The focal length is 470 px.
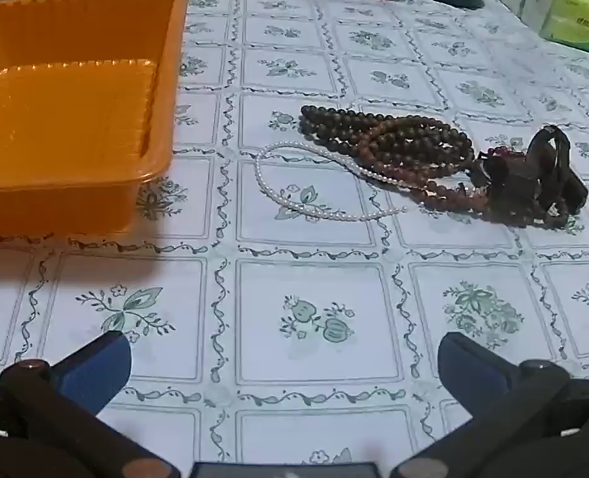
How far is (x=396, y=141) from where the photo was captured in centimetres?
32.4

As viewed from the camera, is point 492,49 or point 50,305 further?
point 492,49

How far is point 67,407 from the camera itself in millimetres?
77

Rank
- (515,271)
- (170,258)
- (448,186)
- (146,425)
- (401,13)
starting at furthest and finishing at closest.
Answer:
(401,13) → (448,186) → (515,271) → (170,258) → (146,425)

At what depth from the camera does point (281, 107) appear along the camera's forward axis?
352 millimetres

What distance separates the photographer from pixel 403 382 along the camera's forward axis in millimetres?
215

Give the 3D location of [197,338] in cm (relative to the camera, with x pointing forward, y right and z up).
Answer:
(21.7, -4.6, -4.7)

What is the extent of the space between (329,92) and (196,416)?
0.281 m

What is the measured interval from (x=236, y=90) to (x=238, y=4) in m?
0.201

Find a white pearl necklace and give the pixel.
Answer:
(298, 193)

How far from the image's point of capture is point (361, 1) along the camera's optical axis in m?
0.541

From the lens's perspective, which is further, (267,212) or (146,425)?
(267,212)

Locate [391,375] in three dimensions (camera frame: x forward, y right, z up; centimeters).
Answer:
(21.7, 4.7, -6.6)

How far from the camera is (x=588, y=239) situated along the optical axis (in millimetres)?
299

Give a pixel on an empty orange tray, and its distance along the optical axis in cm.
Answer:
(7, 117), 30.2 cm

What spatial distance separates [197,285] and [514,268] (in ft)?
0.621

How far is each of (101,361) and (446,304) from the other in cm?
19.1

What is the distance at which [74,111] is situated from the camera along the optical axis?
12.40 inches

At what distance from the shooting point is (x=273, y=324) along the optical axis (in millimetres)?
228
